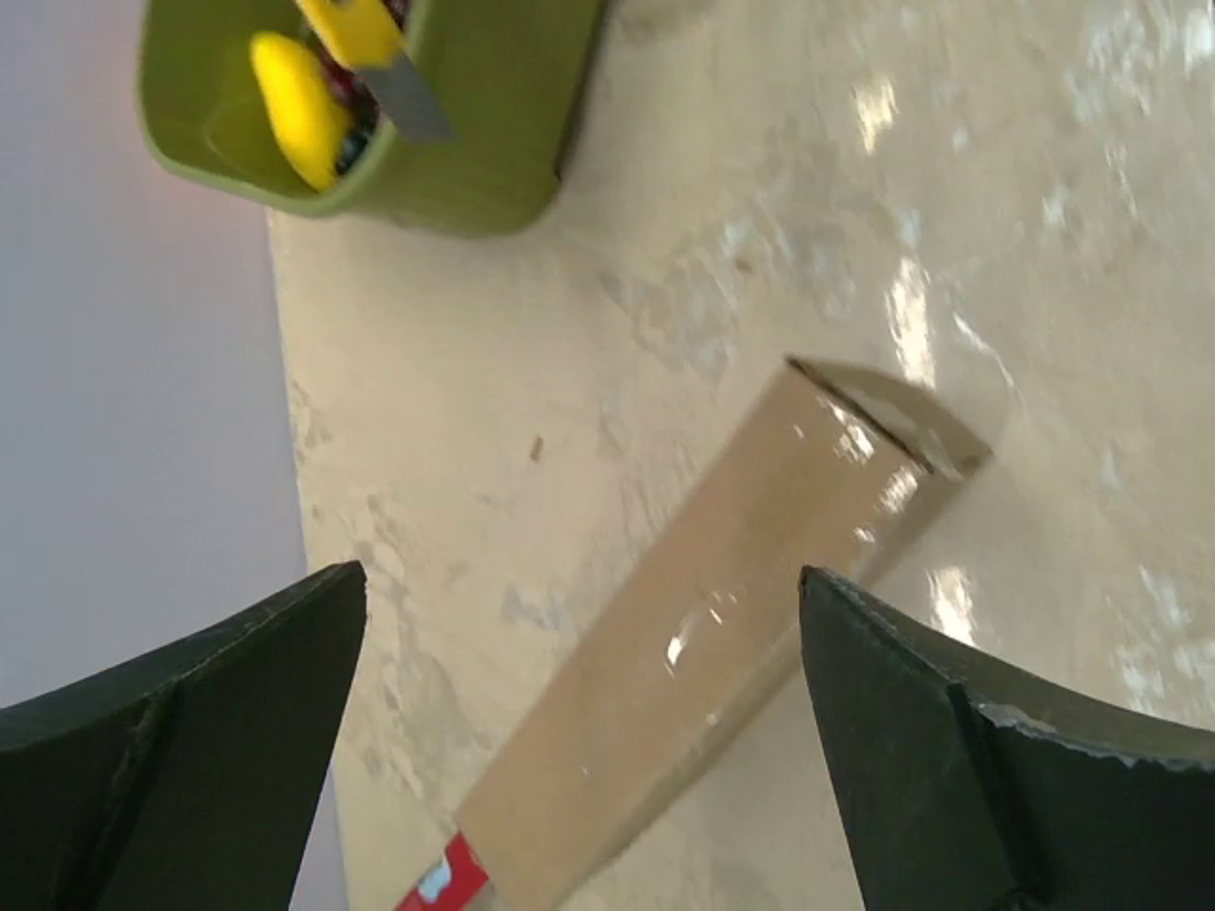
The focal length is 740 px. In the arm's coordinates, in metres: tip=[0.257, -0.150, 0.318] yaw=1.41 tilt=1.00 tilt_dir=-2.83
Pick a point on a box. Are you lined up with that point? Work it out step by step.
Box: pixel (838, 469)
Spot straight below the gripper: (794, 537)
Offset right in the picture: about 0.015 m
Offset up in the picture: about 0.023 m
Picture right, in the arm's axes = (cos(yaw), sin(yaw)) = (cos(1.41), sin(1.41)) = (0.160, 0.987)
Picture up, in the arm's axes = (-sin(yaw), cos(yaw)) = (-0.987, 0.160)
Move = offset right * picture right + offset up * picture up = 0.015 * (0.160, 0.987) + 0.023 * (-0.987, 0.160) = (-0.020, 0.018) m
Target = tip + move = (0.257, -0.150) + (-0.020, 0.018) = (0.237, -0.132) m
Length of the move = sqrt((-0.020)^2 + 0.018^2) = 0.027 m
Lined up (within 0.02 m)? 0.027 >= 0.02, so no
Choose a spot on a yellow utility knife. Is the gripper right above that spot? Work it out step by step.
Yellow utility knife: pixel (369, 48)
Spot straight below the gripper: (794, 537)
Offset right in the picture: about -0.096 m
Offset up in the picture: about 0.148 m
Picture right, in the arm's axes = (cos(yaw), sin(yaw)) = (cos(1.41), sin(1.41)) = (0.160, 0.987)
Picture up, in the arm's axes = (-sin(yaw), cos(yaw)) = (-0.987, 0.160)
Move = offset right * picture right + offset up * picture up = -0.096 * (0.160, 0.987) + 0.148 * (-0.987, 0.160) = (-0.161, -0.071) m
Target = tip + move = (0.257, -0.150) + (-0.161, -0.071) = (0.096, -0.221) m
Length of the move = sqrt((-0.161)^2 + (-0.071)^2) = 0.176 m
Lined up (within 0.02 m)? 0.176 >= 0.02, so no
